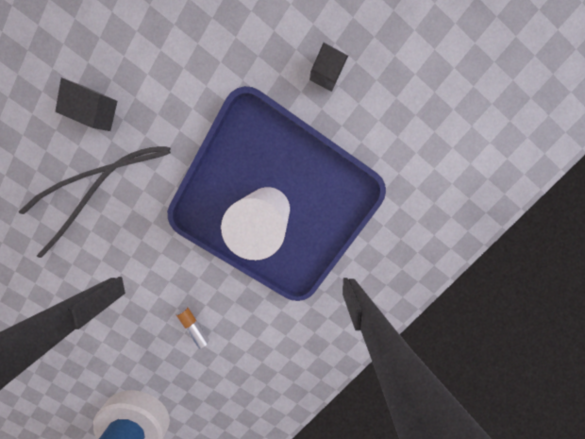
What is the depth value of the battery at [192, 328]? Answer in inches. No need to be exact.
~10 inches
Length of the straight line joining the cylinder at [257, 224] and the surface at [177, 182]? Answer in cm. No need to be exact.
~13 centimeters
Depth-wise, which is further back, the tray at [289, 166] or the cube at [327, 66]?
The tray
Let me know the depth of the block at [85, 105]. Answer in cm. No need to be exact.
~20 centimeters
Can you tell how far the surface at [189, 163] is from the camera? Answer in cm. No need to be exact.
~23 centimeters
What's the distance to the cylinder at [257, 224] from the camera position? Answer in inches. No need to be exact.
~6 inches
